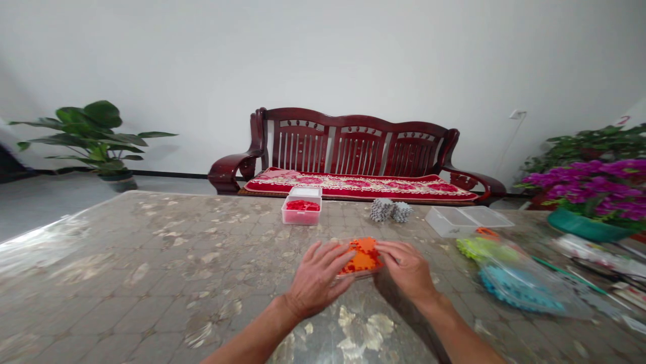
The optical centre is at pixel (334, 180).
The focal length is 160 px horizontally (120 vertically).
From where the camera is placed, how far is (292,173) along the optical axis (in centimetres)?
130.1

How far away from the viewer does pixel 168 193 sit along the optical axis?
63.2 cm

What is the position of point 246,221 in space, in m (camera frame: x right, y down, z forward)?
(-0.283, 0.176, 0.509)

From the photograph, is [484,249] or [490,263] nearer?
[490,263]

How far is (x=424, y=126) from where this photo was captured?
1372mm

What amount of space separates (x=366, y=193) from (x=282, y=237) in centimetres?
65.7

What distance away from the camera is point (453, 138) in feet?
4.577

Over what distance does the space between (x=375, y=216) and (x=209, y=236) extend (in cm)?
51.6

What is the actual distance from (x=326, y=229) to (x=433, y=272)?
0.316 metres

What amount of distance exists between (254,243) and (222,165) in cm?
66.6

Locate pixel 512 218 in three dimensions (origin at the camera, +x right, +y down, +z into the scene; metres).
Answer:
(0.797, 0.228, 0.714)

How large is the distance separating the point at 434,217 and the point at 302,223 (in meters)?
0.465

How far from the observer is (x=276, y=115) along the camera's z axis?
124.1 cm

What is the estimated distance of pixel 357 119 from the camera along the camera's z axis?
127.0cm

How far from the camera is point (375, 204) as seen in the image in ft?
1.895

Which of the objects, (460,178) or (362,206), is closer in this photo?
(362,206)

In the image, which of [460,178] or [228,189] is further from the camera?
[460,178]

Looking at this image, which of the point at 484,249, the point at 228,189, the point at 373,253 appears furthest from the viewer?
the point at 228,189

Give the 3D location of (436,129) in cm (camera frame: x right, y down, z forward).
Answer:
(86.7, -58.0, 136.7)

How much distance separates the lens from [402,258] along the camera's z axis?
0.986 ft

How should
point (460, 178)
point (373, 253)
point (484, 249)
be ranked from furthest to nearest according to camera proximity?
point (460, 178) > point (484, 249) > point (373, 253)

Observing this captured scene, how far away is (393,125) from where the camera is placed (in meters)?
1.339

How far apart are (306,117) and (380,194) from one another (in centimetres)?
97.0
